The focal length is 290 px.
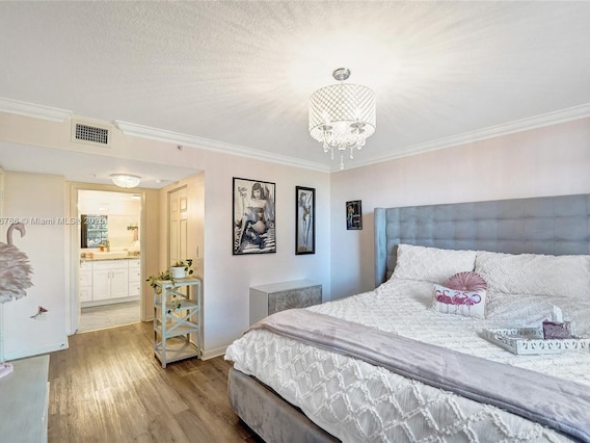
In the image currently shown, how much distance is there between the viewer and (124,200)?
6.37 meters

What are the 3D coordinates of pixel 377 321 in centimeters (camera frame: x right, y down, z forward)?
(57, 68, 200)

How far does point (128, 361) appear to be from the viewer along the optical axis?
320 cm

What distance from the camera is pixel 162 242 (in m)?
4.62

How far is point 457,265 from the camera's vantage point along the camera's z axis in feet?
9.13

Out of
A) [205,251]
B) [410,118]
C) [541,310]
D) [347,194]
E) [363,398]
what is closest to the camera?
[363,398]

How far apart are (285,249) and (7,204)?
3.13 meters

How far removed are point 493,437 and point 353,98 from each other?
1713 mm

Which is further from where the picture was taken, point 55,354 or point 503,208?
point 55,354

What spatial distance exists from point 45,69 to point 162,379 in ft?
8.58

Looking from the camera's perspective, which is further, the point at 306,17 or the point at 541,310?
the point at 541,310

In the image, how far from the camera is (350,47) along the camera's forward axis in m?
1.61

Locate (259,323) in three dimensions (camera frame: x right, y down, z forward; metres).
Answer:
(-0.26, 0.75, 2.17)

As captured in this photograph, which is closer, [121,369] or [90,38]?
[90,38]

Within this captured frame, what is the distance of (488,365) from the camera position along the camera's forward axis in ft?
4.19

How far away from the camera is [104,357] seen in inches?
130

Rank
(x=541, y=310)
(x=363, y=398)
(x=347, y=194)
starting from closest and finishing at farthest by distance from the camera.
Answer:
(x=363, y=398)
(x=541, y=310)
(x=347, y=194)

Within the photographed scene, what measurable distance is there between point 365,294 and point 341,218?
172cm

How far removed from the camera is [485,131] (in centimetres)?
290

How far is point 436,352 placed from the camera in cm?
143

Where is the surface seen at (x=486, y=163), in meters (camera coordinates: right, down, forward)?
(1.96, -0.59, 2.95)

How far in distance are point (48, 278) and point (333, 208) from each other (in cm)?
372

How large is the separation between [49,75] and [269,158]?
7.45 feet
